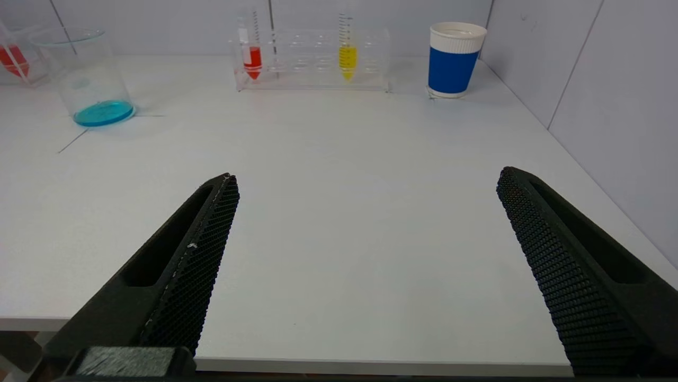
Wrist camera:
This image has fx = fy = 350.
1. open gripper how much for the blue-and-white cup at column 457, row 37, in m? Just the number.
0.06
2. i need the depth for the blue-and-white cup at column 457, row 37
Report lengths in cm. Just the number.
46
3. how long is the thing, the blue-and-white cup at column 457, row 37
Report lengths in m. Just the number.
0.11
